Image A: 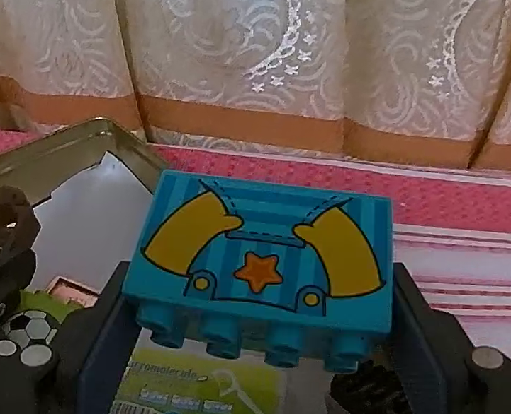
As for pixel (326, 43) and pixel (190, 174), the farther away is pixel (326, 43).
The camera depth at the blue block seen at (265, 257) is 104 mm.
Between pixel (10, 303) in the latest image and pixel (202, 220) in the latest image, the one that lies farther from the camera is pixel (10, 303) in the latest image.
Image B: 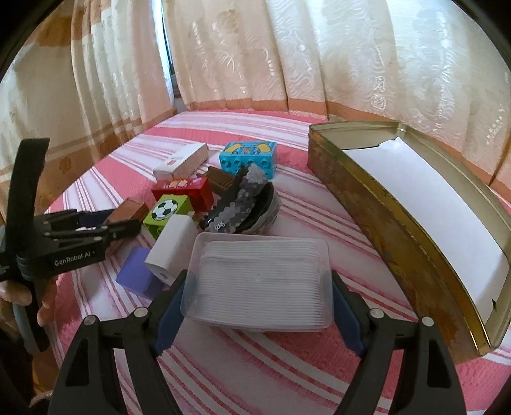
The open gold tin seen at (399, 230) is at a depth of 112 mm.
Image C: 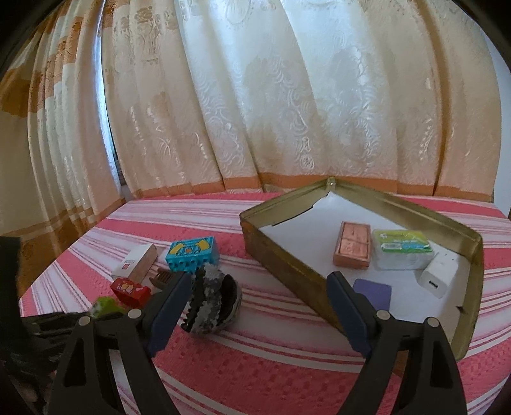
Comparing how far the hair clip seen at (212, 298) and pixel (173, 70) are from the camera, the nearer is the hair clip seen at (212, 298).
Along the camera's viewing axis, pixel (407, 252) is 167 mm out.
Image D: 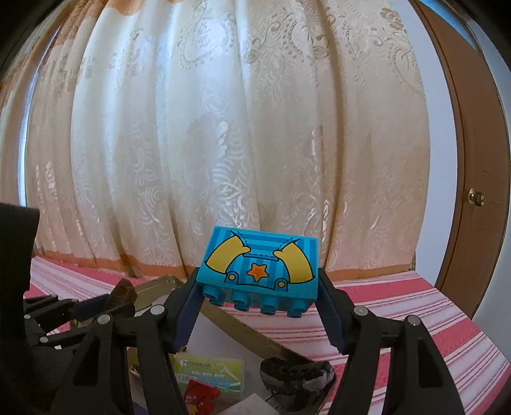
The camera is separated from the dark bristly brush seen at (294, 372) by 130 mm.
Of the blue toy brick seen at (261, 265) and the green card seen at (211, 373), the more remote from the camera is the green card.
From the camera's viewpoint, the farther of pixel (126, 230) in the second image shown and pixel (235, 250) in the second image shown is pixel (126, 230) in the second image shown.
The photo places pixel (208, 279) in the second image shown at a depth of 99 mm.
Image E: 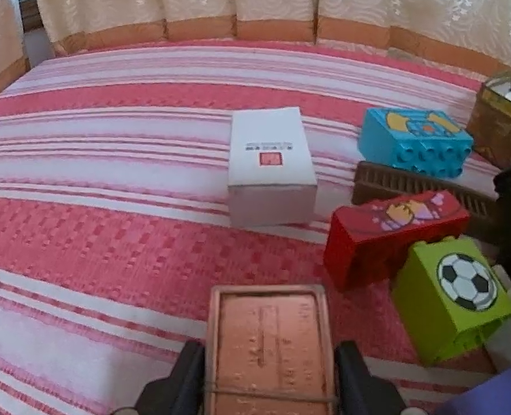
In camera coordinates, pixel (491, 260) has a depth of 157 mm.
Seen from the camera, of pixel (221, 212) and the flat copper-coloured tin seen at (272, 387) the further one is pixel (221, 212).
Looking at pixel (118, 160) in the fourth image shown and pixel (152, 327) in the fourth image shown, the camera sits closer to pixel (152, 327) in the fourth image shown.
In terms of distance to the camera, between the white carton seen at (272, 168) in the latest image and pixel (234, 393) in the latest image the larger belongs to the white carton seen at (272, 168) in the latest image.
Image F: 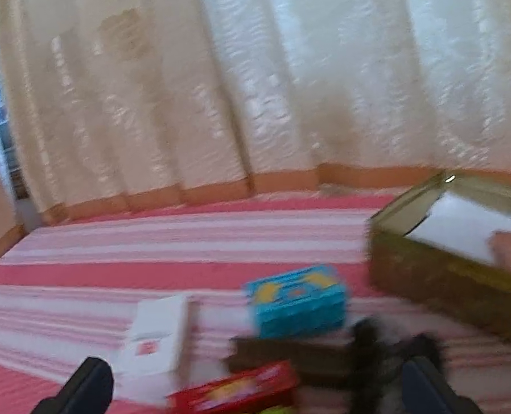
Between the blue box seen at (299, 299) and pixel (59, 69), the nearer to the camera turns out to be the blue box seen at (299, 299).
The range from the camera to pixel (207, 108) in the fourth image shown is 261 mm.
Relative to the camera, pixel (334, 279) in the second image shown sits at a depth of 93 mm.
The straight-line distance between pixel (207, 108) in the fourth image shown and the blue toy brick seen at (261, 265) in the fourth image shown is 264 mm.
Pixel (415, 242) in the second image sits 98 mm from the camera.
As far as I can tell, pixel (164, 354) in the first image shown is 164 mm from the camera.
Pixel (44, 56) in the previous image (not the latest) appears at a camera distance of 443 mm.
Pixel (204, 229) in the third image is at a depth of 342 mm.
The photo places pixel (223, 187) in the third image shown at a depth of 475 mm.
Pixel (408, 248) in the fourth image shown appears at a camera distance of 345 mm.
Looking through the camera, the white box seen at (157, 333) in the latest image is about 206 mm away.
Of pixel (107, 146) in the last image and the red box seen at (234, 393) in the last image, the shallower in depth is the red box seen at (234, 393) in the last image.
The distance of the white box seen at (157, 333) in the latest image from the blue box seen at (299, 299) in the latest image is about 94 mm.
